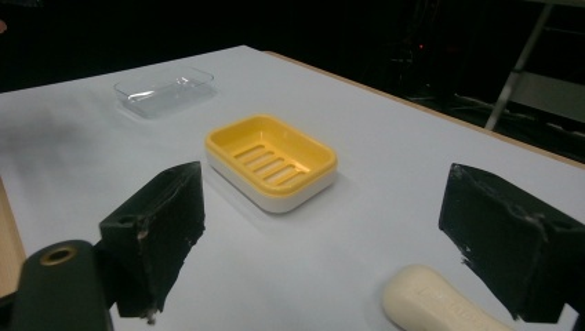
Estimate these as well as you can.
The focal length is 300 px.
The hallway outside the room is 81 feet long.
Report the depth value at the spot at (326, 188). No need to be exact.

~32cm.

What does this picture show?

A yellow and white soap dish sits on a white table between dark gripper fingers, with a clear plastic tray behind it and a pale, rounded bar in front.

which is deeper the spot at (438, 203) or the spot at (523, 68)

The spot at (523, 68).

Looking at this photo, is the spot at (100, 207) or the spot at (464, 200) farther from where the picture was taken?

The spot at (100, 207).

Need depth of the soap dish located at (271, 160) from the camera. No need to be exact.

~34cm.

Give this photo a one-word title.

Tabletop

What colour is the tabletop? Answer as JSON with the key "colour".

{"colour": "white"}

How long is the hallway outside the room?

The hallway is 81 feet long.

